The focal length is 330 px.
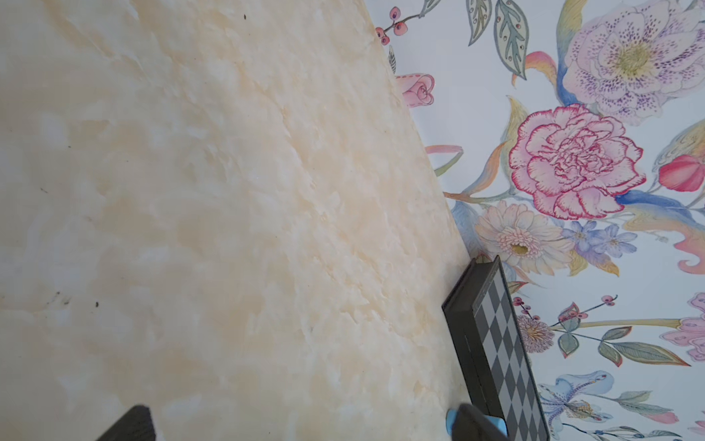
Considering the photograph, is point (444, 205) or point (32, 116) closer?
point (32, 116)

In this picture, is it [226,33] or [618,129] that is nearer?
[226,33]

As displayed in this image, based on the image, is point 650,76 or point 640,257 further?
point 640,257

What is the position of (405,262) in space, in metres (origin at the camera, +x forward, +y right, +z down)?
(0.409, 0.060, 0.047)

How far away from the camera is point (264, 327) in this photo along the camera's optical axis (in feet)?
0.75

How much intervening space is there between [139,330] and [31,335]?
4.6 cm

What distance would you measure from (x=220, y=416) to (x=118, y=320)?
0.08 m

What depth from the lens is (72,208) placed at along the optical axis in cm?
15.0

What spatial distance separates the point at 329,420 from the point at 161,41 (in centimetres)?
28.6

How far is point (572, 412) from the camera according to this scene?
70.9 cm

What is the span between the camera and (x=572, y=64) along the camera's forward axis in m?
0.43

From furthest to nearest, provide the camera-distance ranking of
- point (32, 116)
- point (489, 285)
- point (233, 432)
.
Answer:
point (489, 285) → point (233, 432) → point (32, 116)

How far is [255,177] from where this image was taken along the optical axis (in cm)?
24.9

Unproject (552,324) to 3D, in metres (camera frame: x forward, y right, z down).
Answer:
(0.619, 0.333, 0.167)

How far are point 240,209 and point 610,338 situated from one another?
629 millimetres

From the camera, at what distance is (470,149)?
51.7 centimetres

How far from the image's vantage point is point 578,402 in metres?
0.69

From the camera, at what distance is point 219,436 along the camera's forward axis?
0.617 ft

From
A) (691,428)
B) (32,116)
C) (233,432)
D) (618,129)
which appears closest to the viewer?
(32,116)

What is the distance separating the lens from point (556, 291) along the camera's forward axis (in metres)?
0.58

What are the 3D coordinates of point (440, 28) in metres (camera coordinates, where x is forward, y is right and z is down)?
(0.453, 0.106, -0.226)

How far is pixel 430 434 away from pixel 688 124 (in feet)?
1.37

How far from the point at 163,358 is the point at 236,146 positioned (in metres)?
0.14
